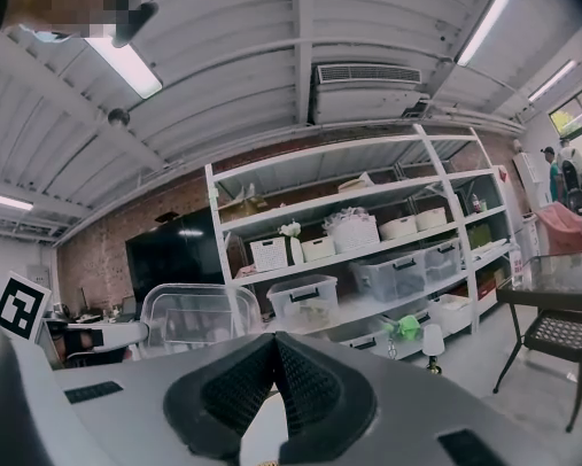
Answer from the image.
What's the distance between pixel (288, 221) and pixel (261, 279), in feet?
2
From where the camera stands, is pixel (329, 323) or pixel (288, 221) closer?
pixel (329, 323)
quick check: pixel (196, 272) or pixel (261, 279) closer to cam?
pixel (261, 279)
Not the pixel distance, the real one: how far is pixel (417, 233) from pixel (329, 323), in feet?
3
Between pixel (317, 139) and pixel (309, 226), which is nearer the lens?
pixel (309, 226)
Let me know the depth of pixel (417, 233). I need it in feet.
4
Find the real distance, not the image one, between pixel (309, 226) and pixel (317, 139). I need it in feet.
4
